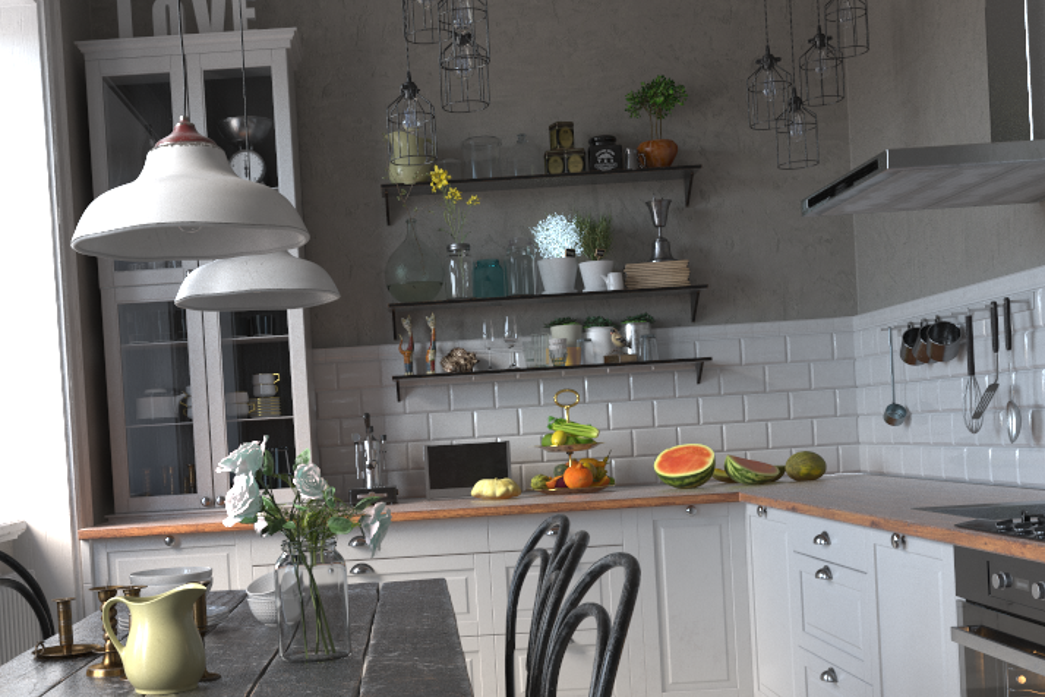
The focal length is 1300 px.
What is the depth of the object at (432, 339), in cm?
544.0
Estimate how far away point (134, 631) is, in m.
2.253
